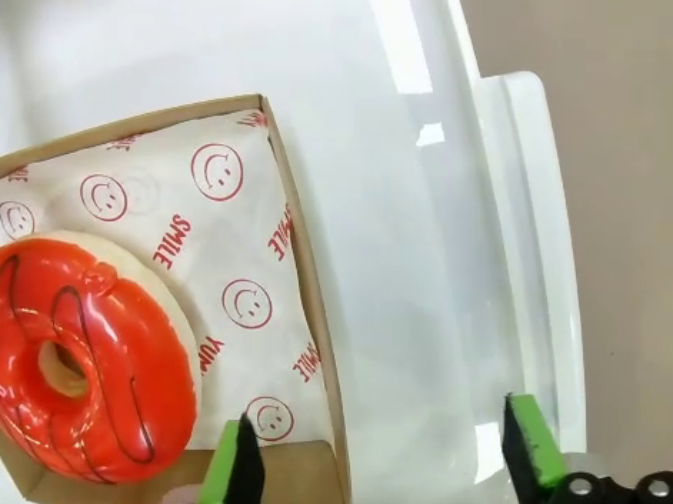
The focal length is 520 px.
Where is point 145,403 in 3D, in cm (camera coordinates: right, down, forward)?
(-5.8, 4.5, 14.4)

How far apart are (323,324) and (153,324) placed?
5.2cm

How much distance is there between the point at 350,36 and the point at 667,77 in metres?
0.106

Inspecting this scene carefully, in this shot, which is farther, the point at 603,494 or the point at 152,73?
the point at 152,73

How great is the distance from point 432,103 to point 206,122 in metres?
0.068

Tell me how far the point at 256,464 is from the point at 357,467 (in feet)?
0.183

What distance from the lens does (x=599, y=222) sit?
0.511 ft

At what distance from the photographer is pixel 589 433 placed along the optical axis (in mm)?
177

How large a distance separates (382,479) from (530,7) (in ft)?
0.554

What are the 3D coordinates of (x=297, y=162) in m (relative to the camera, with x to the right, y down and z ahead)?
(-0.012, -0.027, 0.153)

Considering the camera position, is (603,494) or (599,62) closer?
(603,494)

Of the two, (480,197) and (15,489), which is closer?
(480,197)

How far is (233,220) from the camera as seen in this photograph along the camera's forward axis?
160mm

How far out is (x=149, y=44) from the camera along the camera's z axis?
14.8 cm

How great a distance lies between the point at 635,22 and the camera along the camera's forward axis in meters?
0.137

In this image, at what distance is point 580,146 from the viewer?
150mm

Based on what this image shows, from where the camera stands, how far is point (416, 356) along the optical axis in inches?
6.52

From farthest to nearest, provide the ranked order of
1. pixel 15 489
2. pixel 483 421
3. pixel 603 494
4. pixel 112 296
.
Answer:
pixel 15 489, pixel 483 421, pixel 112 296, pixel 603 494

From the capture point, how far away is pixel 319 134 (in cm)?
15.1

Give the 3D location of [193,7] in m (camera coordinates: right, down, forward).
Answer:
(-0.044, -0.076, 0.144)

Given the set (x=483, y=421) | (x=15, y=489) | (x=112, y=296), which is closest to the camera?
(x=112, y=296)

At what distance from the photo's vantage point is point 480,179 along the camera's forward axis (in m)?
0.146

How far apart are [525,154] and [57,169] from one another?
0.150 m
